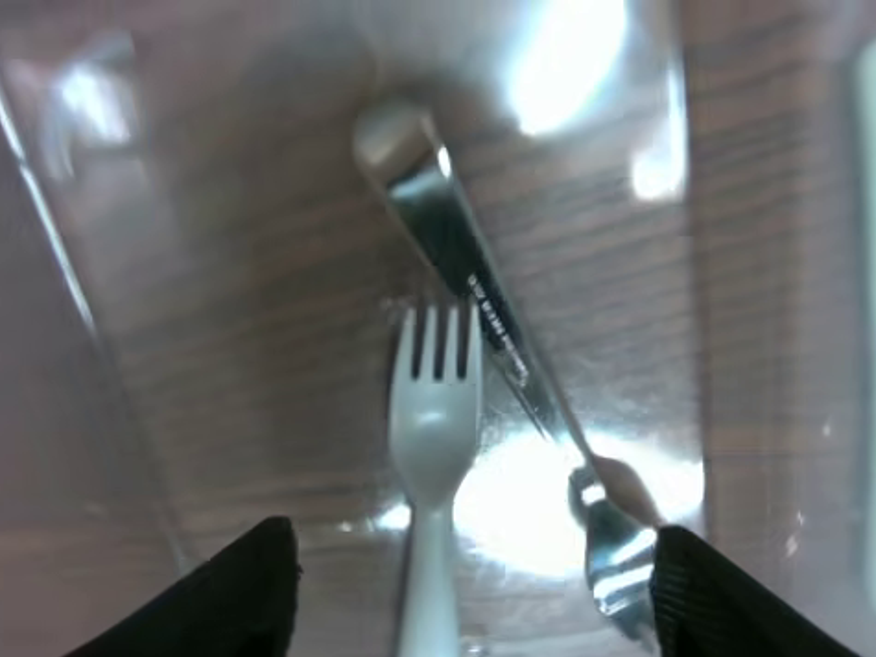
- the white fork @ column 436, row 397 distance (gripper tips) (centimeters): 7.4
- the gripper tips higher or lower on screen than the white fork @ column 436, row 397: lower
